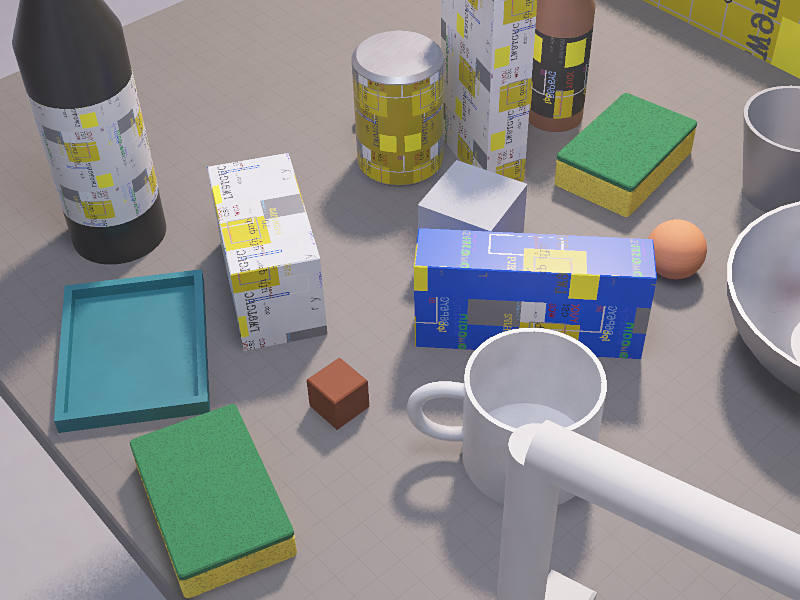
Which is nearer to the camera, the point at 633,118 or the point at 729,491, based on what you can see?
the point at 729,491

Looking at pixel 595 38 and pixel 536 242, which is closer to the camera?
pixel 536 242

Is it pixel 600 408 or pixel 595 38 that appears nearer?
pixel 600 408

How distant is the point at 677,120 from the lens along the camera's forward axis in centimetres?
96.0

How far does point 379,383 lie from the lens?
0.806 m

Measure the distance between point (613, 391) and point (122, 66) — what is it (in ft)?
1.360

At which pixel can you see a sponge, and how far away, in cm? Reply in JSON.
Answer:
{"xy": [213, 500], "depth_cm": 70.6}

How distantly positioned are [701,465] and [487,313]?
0.177 metres

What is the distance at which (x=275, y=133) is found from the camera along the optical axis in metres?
1.015

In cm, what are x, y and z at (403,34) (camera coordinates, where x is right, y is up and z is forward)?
(0.3, 21.6, 92.3)

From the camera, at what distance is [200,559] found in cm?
67.7

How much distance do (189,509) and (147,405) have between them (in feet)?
0.347

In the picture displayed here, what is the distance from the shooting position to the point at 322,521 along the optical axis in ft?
2.382

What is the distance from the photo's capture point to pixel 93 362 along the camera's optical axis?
822 millimetres

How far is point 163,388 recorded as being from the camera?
0.803m

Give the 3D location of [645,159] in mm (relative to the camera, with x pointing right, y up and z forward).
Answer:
(200, 115, 924)

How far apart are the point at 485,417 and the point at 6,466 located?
1333 mm

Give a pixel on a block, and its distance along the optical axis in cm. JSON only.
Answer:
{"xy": [338, 393], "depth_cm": 76.2}

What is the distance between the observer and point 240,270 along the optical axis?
0.777 m
